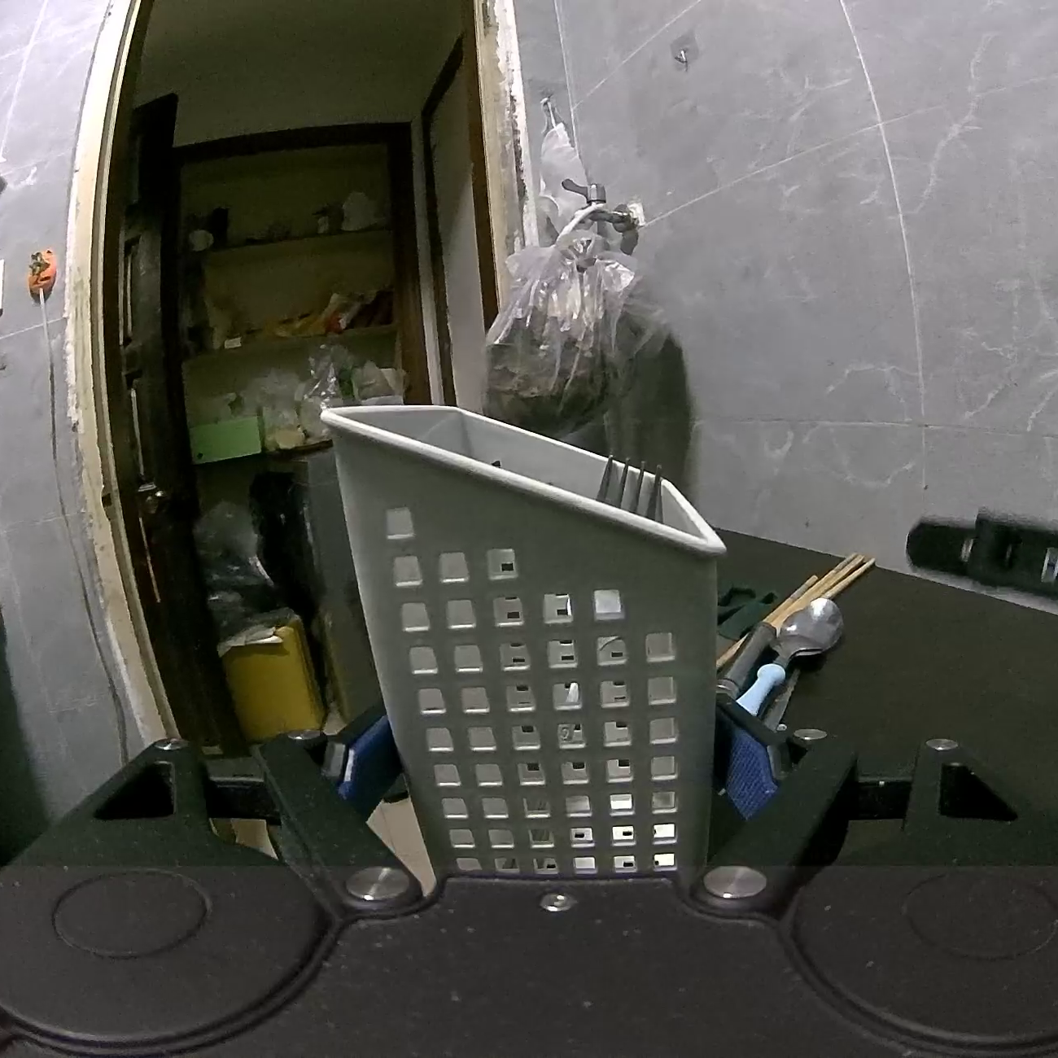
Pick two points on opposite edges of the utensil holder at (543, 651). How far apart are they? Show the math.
Real span: about 6.2 cm
Opposite edges: (370, 642), (714, 642)
Span in pixels = 714 - 370 = 344 px
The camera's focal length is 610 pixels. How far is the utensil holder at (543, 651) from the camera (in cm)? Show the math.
Depth = focal length * real span / span in pixels = 610 * 6.2 / 344 = 11.0 cm
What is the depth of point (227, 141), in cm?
157.0
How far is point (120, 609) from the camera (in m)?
0.76
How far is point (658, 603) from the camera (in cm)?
10.3
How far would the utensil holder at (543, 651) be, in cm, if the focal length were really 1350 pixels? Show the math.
Depth = focal length * real span / span in pixels = 1350 * 6.2 / 344 = 24.3 cm
